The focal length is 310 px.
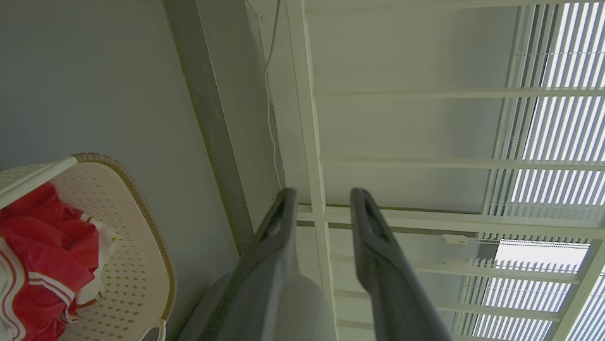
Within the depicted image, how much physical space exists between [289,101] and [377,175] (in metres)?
0.381

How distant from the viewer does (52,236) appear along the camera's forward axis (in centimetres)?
36.4

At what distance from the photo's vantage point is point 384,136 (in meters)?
1.009

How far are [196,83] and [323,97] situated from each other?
0.303m

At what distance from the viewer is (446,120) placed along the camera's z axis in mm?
939

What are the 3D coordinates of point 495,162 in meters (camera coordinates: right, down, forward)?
(0.487, -0.021, 0.763)

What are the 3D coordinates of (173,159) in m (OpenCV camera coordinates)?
(-0.269, -0.023, 0.650)

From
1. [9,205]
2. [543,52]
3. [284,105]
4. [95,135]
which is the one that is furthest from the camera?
[284,105]

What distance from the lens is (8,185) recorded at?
0.264m

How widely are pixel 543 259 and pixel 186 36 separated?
3.787ft

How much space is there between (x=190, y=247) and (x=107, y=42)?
1.439ft

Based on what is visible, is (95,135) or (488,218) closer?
(95,135)

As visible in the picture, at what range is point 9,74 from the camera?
1.179 ft

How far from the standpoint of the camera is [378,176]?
1.048 metres

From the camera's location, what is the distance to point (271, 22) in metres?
0.860

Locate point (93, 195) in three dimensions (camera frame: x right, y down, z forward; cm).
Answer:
(-26.9, 3.2, 39.8)

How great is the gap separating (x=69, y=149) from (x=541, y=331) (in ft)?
4.764

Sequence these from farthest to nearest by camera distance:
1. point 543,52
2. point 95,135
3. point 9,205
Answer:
point 543,52 → point 95,135 → point 9,205

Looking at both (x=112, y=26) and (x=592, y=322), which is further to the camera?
(x=592, y=322)

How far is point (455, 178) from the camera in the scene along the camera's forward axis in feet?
3.150

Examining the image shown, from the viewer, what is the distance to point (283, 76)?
3.108 feet

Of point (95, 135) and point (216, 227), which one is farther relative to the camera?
point (216, 227)

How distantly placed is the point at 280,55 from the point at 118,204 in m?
0.660
